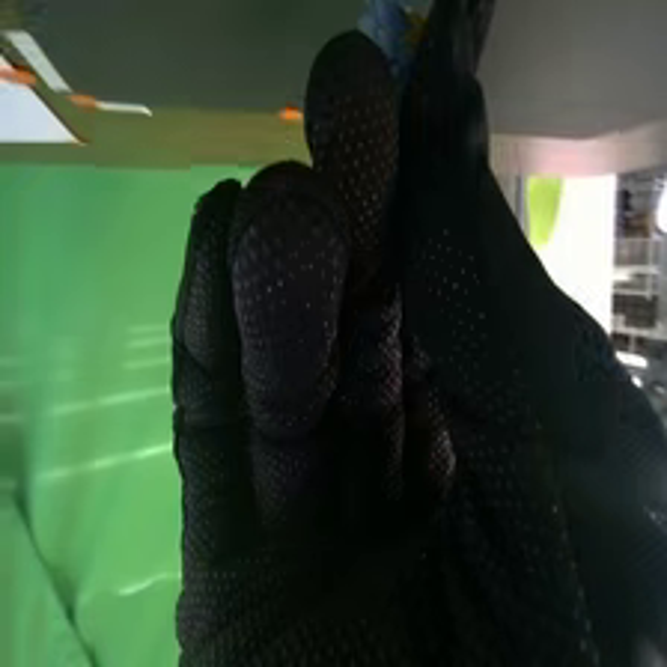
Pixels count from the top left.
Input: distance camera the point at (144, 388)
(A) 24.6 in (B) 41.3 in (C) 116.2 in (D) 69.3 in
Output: (B)
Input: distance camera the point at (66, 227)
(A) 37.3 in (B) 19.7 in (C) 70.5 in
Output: (A)
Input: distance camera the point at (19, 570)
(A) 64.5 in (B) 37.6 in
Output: (B)
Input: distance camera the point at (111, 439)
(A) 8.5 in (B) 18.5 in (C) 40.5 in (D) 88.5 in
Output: (C)
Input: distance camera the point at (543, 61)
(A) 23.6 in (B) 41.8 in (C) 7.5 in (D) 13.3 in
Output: (C)
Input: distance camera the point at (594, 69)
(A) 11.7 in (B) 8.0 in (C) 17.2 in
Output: (B)
